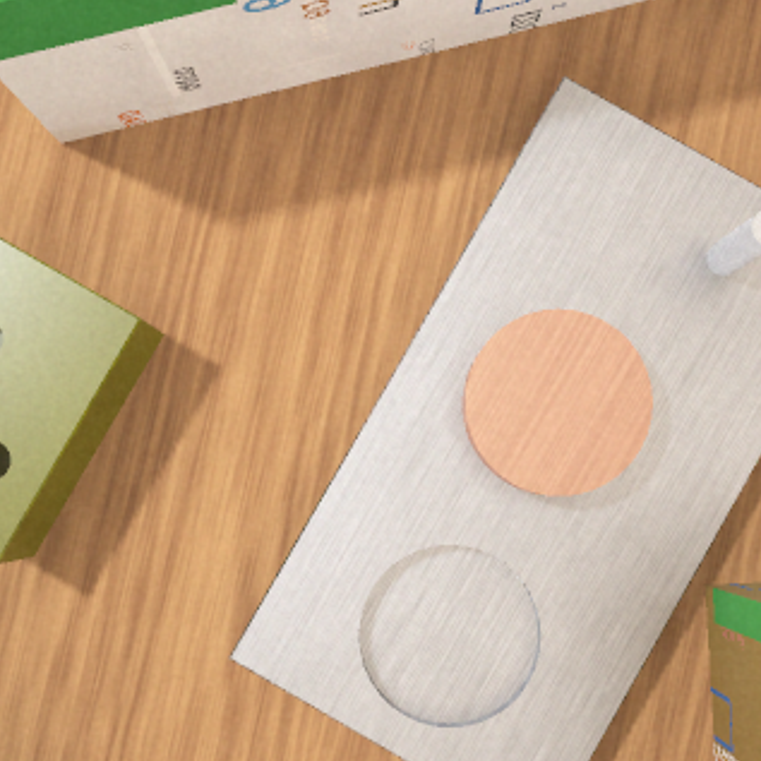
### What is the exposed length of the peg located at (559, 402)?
11 mm

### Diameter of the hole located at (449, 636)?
41 mm

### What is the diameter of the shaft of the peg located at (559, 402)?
41 mm

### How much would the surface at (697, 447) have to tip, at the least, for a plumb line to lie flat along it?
90 degrees

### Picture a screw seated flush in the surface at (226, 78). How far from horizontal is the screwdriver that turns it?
0 degrees

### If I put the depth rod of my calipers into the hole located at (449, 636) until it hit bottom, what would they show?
6 mm

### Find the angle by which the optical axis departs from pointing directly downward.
5 degrees

